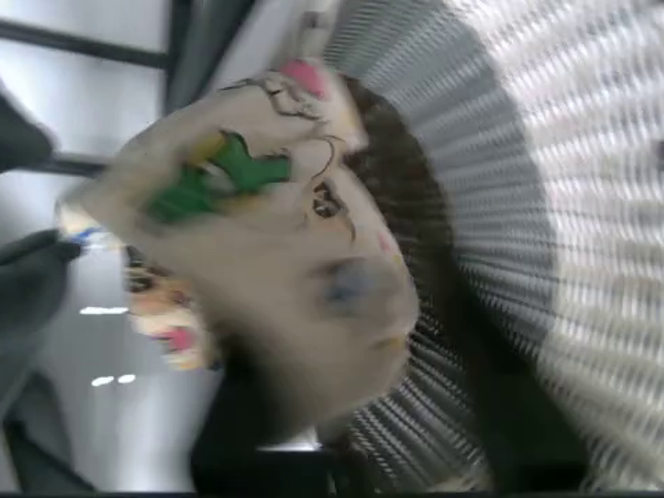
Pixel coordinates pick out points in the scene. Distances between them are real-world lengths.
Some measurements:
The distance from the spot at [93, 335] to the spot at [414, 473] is 421 mm.
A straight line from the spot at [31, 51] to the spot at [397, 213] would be 503 mm long.
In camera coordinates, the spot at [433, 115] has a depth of 497 mm.
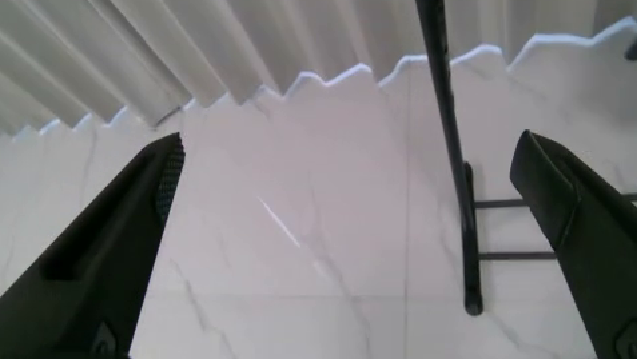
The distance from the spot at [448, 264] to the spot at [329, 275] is 315 mm.
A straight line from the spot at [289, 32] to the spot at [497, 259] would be 954 mm long.
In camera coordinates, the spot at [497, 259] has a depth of 1072 mm.
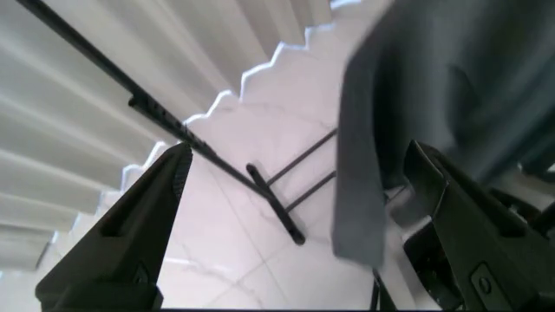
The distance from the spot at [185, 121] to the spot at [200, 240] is 622 mm.
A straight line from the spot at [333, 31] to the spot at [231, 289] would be 1280 mm long.
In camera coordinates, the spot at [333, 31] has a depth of 1421 mm.
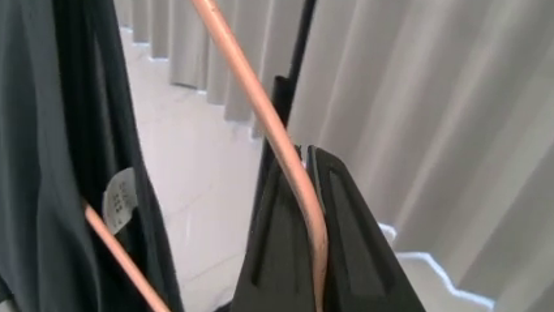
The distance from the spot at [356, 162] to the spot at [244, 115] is 607 mm.
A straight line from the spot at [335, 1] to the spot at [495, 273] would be 1022 mm long.
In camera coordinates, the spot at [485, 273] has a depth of 1334 mm.
